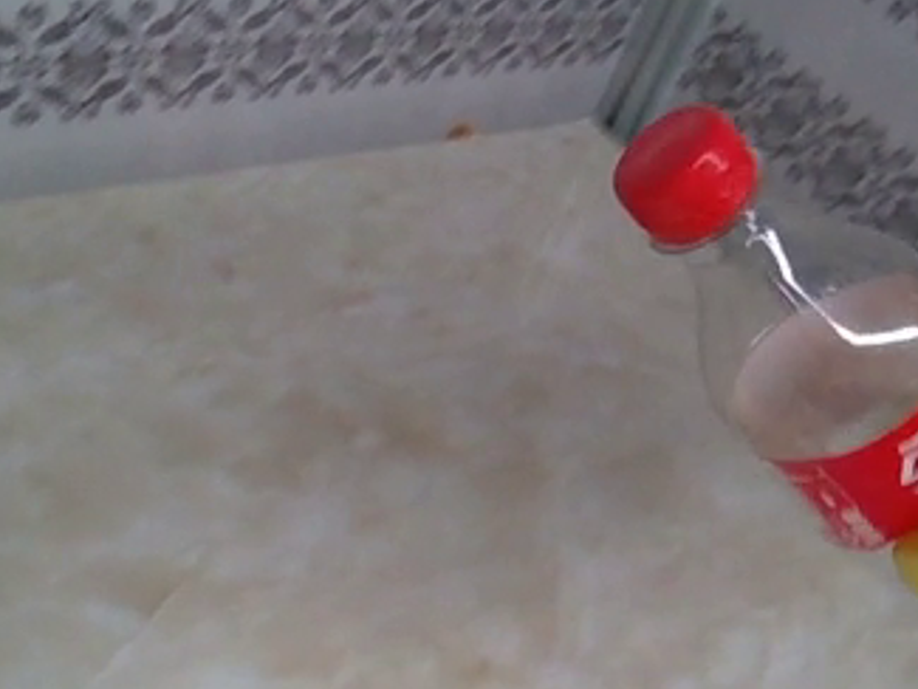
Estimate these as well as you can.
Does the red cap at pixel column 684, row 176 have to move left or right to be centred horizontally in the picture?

Left.

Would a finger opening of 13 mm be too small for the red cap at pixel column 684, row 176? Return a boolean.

True

